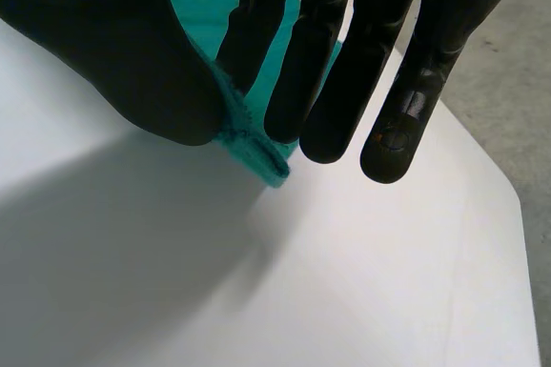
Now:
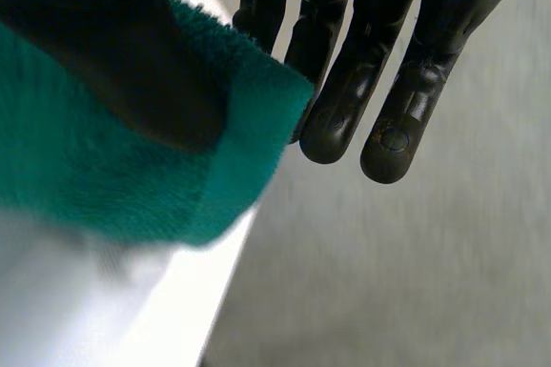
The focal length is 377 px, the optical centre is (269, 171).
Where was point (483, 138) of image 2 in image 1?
out of view
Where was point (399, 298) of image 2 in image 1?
out of view
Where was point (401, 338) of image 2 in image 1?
out of view
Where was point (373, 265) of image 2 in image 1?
out of view
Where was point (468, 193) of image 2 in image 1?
out of view
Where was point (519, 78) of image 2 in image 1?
out of view
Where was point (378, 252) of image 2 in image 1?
out of view
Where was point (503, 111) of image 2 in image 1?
out of view
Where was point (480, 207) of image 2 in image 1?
out of view
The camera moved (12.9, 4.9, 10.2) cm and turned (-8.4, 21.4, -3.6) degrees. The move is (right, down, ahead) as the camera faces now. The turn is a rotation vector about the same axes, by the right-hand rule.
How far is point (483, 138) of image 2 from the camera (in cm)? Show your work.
Same point in image 1: out of view, so can't triangulate
Estimated depth ~ 62.1 cm
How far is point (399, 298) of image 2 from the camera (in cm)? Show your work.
Same point in image 1: out of view, so can't triangulate
Estimated depth ~ 82.0 cm
